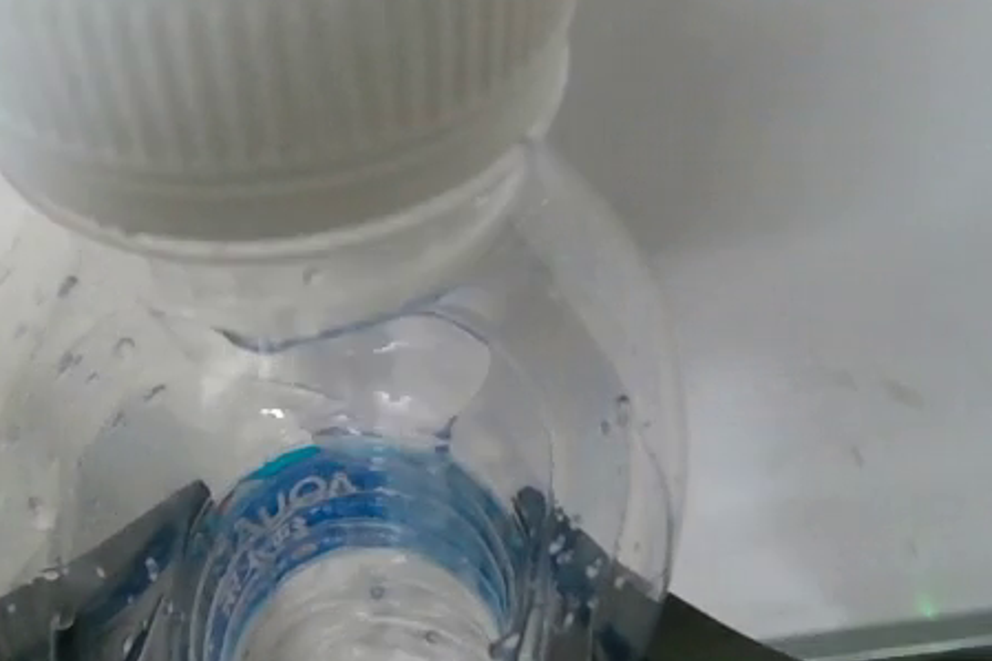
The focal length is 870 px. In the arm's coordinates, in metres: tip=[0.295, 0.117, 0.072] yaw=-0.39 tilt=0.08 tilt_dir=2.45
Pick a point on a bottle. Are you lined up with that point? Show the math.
Bottle: at (323, 412)
Spot straight below the gripper: (391, 301)
Gap right in the picture ≈ -0.014 m
Gap up in the picture ≈ -0.022 m
Picture right, in the arm's axes = (cos(yaw), sin(yaw)) = (cos(-0.39), sin(-0.39)) = (0.925, -0.380)
Picture up, in the arm's axes = (-sin(yaw), cos(yaw)) = (0.380, 0.925)
Move = gap right · picture right + gap up · picture up = -0.014 · (0.925, -0.380) + (-0.022) · (0.380, 0.925) = (-0.021, -0.015) m
New position = tip + move = (0.295, 0.117) + (-0.021, -0.015) = (0.274, 0.102) m
Distance to move = √((-0.021)² + (-0.015)²) = 0.026 m
Lined up (within 0.02 m)? 0.026 ≥ 0.02, so no
